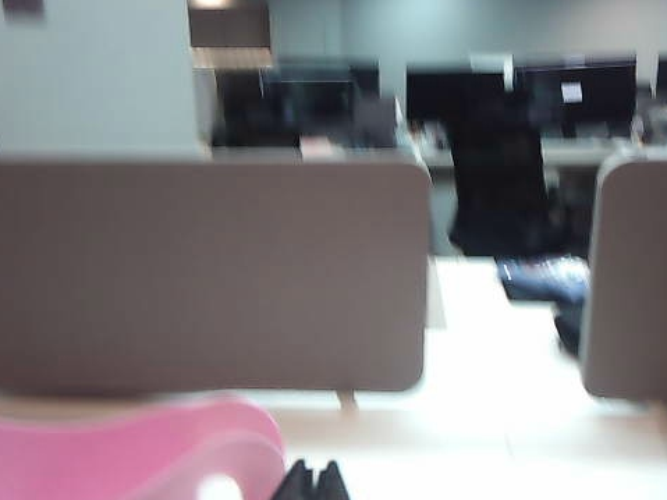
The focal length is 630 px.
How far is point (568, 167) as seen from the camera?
342.0cm

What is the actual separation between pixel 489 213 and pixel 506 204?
0.09m

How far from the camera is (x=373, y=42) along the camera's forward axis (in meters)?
5.74

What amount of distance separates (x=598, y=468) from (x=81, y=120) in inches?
79.76

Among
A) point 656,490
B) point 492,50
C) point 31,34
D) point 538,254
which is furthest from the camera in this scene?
point 492,50

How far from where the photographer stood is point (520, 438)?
762mm

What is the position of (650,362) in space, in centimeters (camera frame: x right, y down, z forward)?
(39.6, 14.1, 77.1)

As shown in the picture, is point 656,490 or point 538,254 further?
point 538,254

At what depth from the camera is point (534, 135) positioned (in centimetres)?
263.8

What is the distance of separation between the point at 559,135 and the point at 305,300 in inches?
130.38

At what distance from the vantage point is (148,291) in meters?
0.82

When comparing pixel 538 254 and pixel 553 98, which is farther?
pixel 553 98

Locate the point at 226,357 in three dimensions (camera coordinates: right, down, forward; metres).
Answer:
(-0.138, 0.139, 0.836)

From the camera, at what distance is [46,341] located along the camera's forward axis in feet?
2.81

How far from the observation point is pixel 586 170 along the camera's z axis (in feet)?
11.09

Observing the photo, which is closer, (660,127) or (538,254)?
(538,254)

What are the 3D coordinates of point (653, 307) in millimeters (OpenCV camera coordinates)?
(388, 69, 747)

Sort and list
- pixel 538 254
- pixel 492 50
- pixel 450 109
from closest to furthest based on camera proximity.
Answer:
pixel 538 254 < pixel 450 109 < pixel 492 50

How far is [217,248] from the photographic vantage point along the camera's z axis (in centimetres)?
79.0

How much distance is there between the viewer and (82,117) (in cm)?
222.0

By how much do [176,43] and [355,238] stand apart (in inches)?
73.08

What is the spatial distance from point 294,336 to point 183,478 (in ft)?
1.41

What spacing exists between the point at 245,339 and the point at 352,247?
18.8cm
